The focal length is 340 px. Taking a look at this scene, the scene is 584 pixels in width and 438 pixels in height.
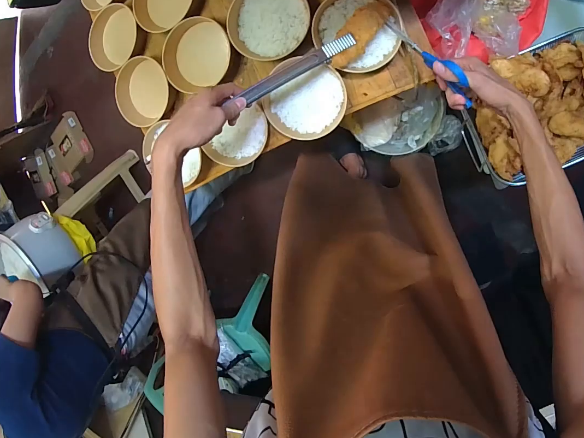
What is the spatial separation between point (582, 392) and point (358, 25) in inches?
22.13

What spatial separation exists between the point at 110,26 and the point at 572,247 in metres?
0.91

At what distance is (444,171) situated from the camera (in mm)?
1429

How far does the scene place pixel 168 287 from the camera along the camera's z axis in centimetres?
38.3

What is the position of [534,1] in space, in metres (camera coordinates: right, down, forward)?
(0.438, -0.420, 0.409)

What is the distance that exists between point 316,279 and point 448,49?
17.71 inches

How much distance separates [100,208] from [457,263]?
6.109 ft

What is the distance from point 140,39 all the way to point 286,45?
1.010 feet

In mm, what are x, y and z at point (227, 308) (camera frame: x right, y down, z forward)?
(-390, 519, 1908)

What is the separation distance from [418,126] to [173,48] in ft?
2.30

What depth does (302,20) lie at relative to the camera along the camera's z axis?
0.50 meters

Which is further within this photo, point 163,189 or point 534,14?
point 534,14

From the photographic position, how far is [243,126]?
2.020 ft

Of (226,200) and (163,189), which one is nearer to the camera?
(163,189)

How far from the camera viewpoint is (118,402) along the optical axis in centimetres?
147.1

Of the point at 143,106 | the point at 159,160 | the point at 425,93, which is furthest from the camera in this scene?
the point at 425,93

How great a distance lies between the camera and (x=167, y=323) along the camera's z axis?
378 millimetres

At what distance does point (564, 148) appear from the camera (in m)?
0.52

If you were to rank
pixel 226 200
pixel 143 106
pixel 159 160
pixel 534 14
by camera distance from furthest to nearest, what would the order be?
1. pixel 226 200
2. pixel 143 106
3. pixel 534 14
4. pixel 159 160

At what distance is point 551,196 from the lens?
328mm

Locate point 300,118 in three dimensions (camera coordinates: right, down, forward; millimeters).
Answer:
(13, -180, 584)

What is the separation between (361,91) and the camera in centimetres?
55.6
